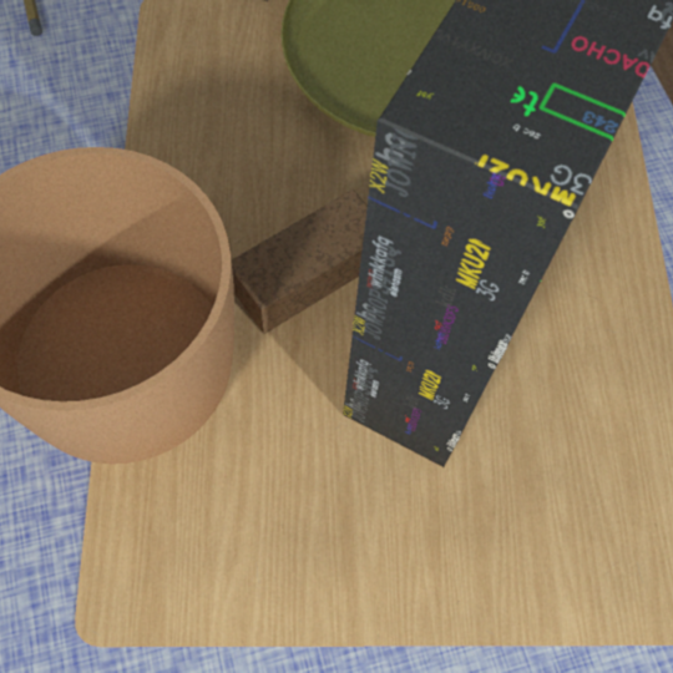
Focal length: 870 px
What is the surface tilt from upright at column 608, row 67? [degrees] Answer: 90
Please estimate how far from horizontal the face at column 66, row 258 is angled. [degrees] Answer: 84
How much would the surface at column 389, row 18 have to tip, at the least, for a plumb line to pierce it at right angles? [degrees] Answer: 0
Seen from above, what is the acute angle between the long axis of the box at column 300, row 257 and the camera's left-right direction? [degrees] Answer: 35
